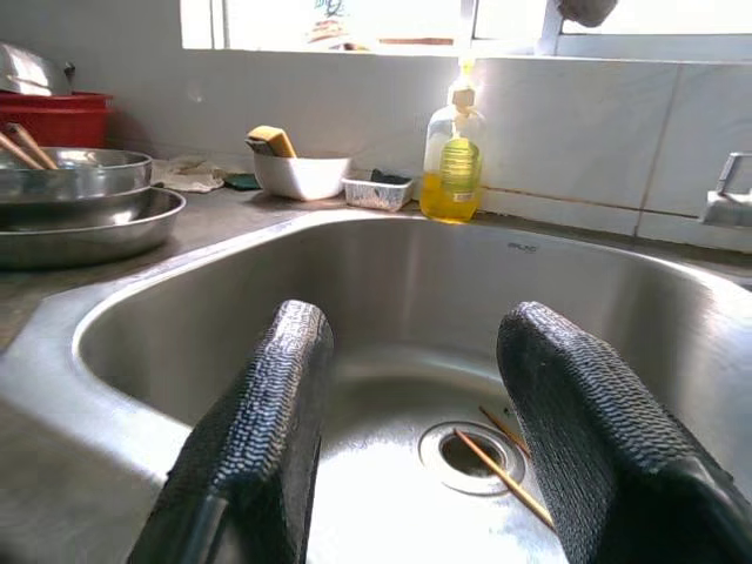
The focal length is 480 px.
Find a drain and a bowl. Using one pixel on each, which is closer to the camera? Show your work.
Drain: pixel (448, 457), depth ~ 47.5 cm
Bowl: pixel (299, 179), depth ~ 57.5 cm
Comparison: 47.5 < 57.5
Answer: drain
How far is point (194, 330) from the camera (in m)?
0.360
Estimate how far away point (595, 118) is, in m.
0.522
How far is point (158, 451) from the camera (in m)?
0.162
